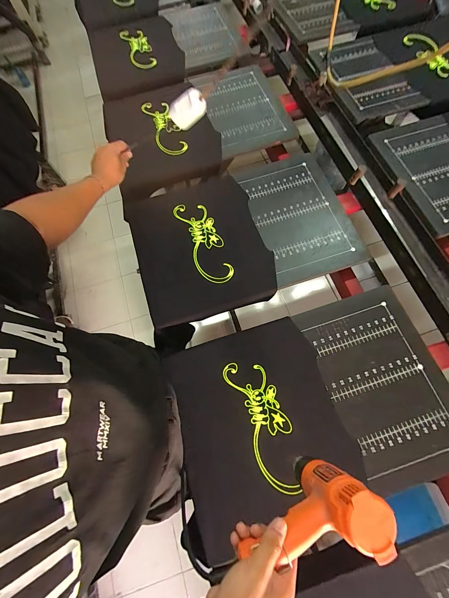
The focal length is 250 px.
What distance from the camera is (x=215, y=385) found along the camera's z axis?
581mm

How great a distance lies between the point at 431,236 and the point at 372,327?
0.336 meters

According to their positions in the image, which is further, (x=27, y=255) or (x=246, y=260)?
(x=246, y=260)

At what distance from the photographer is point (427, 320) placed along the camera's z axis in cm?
155.4

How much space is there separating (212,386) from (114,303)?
4.639 feet

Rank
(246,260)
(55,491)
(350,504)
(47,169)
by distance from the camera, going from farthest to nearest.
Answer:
1. (47,169)
2. (246,260)
3. (350,504)
4. (55,491)

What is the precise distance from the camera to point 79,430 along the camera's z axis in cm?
25.9

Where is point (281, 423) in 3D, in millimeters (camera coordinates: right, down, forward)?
(125, 271, 547)

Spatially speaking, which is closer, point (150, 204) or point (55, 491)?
point (55, 491)

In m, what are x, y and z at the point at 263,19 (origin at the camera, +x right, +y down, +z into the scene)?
(0.169, -1.214, 1.096)

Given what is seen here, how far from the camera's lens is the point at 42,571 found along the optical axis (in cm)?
19.3

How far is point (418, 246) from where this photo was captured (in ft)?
2.275

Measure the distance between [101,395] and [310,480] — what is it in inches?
13.10

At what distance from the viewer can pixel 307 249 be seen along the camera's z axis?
691 millimetres

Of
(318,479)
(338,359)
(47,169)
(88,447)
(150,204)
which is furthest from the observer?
(47,169)

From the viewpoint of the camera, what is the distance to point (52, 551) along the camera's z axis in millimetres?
203

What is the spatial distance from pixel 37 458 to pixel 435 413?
703 millimetres

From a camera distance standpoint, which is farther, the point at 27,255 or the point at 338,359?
the point at 338,359

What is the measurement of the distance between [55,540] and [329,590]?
0.528 metres

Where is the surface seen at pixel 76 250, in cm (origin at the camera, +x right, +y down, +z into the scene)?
(-113.6, -37.3, 193.7)

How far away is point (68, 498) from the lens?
0.228 metres

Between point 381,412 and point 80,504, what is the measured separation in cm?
58.2

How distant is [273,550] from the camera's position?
0.918 feet
